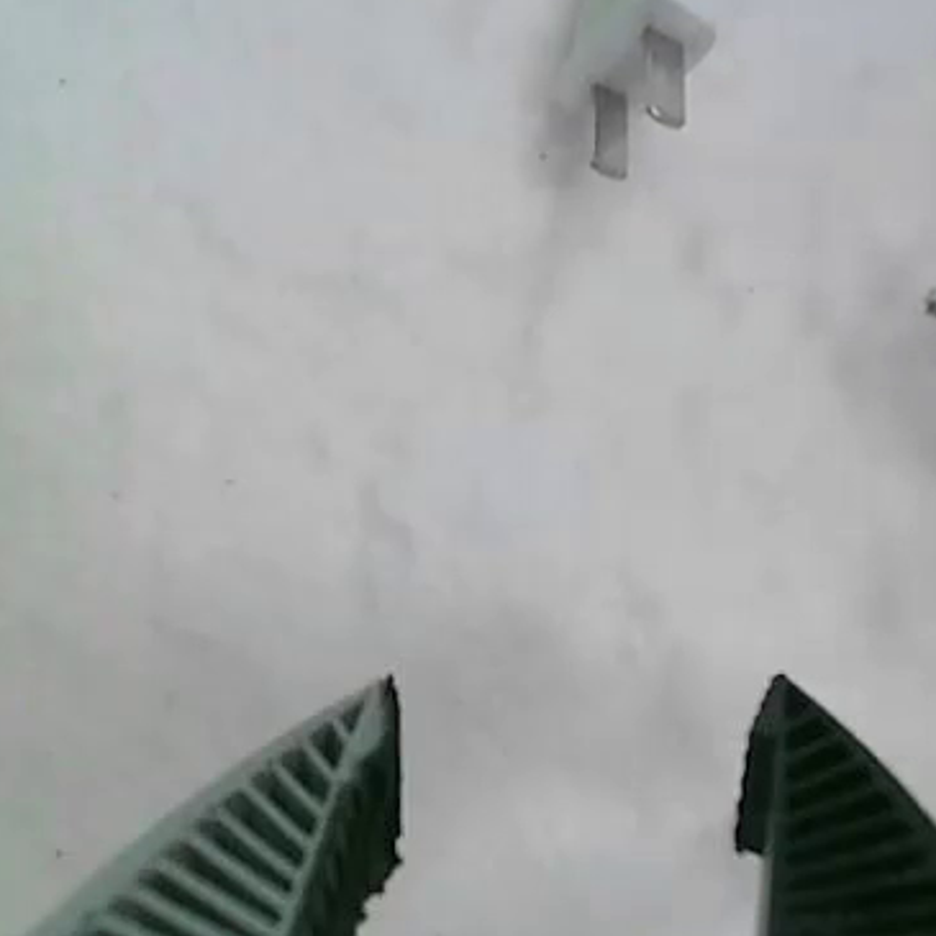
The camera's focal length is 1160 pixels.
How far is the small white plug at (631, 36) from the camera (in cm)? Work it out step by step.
Actual span: about 2.1 cm
Edge pixels: (566, 23), (707, 53)
Span in pixels = sqrt((707 - 566)^2 + (53 - 23)^2) = 144 px
Depth = focal length * actual span / span in pixels = 1160 * 2.1 / 144 = 16.9 cm
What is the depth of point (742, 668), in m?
0.156
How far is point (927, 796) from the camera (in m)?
0.150
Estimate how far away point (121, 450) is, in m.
0.177
